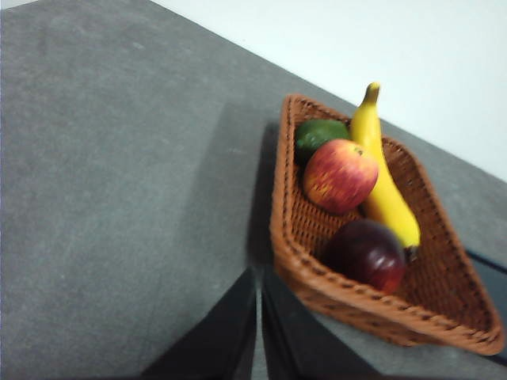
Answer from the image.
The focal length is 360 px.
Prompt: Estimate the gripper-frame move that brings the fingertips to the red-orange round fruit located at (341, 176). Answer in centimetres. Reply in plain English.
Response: In the end effector's own frame, reaching the red-orange round fruit located at (341, 176) takes a move of 7.6 centimetres to the right, 3.6 centimetres down and 21.9 centimetres forward.

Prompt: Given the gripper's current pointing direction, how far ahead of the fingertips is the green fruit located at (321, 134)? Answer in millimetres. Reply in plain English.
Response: In the gripper's forward direction, the gap from the tips to the green fruit located at (321, 134) measures 290 millimetres.

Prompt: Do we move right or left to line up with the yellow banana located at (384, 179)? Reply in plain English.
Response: Aligning the TCP with the yellow banana located at (384, 179) requires a shift to the right.

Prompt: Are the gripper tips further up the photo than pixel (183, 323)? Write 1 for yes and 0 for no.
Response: 1.

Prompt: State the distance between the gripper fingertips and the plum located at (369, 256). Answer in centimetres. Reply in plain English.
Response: The straight-line distance between the gripper tips and the plum located at (369, 256) is 16.8 centimetres.

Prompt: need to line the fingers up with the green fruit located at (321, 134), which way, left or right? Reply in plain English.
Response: Relative to my fingers, the green fruit located at (321, 134) is on my right.

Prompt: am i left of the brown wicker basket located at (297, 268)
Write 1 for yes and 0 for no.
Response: 1

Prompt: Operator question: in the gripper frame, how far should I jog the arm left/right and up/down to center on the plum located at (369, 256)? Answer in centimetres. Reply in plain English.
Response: To center the plum located at (369, 256) on the tool axis, the gripper moves 8.1 centimetres to the right and 6.9 centimetres down.

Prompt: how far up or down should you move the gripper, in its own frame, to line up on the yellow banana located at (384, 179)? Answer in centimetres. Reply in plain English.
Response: For the arm to point straight at the yellow banana located at (384, 179), its up/down shift in the tool frame is 5.8 centimetres down.

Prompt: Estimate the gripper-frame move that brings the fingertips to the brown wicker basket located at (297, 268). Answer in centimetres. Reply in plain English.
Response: The hand-frame displacement from the fingertips to the brown wicker basket located at (297, 268) is 2.3 centimetres to the right, 5.5 centimetres down and 9.1 centimetres forward.

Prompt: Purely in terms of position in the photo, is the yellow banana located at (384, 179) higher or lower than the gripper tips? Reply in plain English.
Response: In the photo, the yellow banana located at (384, 179) appears higher than the gripper tips.

